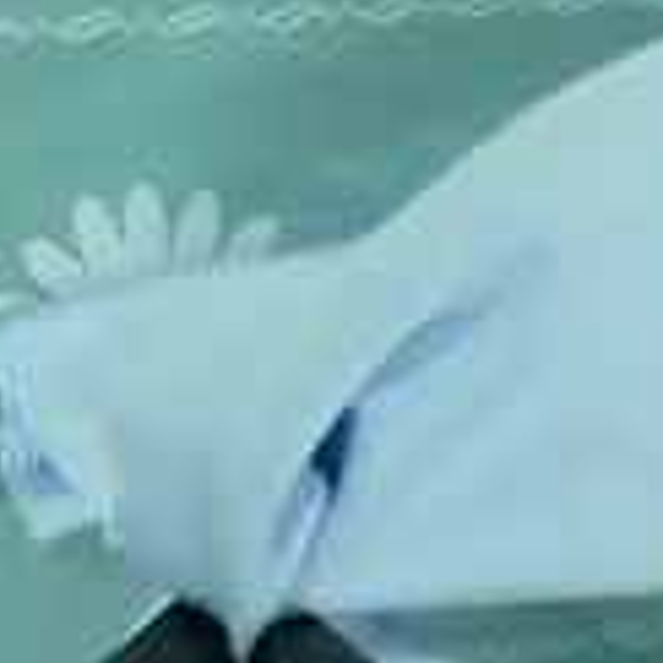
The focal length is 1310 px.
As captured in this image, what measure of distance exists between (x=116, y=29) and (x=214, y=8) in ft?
0.112

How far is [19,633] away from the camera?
419 millimetres

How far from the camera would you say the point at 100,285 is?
0.429m

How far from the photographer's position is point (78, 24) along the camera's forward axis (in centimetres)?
43.2

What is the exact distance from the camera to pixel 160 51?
0.439 m

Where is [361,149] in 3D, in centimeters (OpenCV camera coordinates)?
(1.0, -6.2, 45.6)

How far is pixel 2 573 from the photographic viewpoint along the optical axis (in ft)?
1.371

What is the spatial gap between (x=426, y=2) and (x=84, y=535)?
0.714 feet

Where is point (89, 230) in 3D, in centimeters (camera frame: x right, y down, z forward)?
(-7.9, -3.3, 42.9)

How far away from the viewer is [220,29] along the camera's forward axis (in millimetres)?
445

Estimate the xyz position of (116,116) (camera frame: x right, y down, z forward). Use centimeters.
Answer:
(-7.1, -7.1, 43.4)

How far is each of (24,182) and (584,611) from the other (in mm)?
249

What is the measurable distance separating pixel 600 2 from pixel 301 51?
0.112 meters

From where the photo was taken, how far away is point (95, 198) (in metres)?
0.430

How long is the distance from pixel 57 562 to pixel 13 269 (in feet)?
0.319

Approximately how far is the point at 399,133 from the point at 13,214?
0.135 meters

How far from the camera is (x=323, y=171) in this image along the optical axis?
45.2cm

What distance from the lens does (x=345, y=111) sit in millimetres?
455
